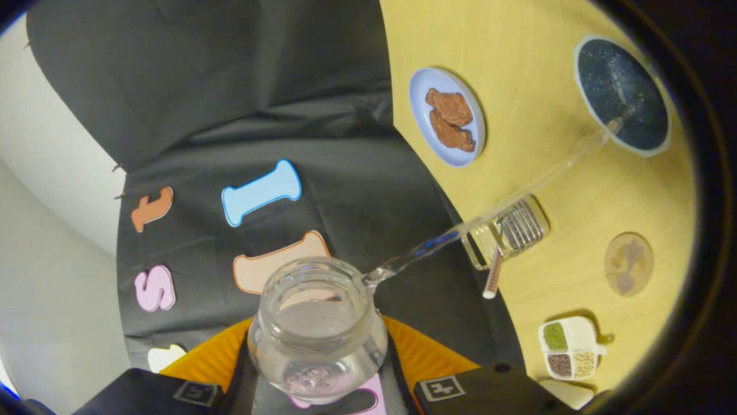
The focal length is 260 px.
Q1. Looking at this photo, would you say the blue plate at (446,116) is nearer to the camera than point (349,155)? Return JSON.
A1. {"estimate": true}

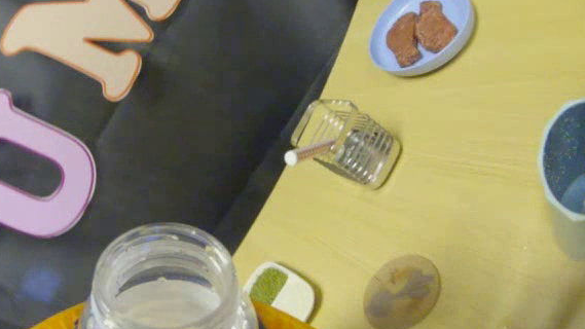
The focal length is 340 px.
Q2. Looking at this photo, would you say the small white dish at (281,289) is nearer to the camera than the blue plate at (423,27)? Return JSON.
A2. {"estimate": true}

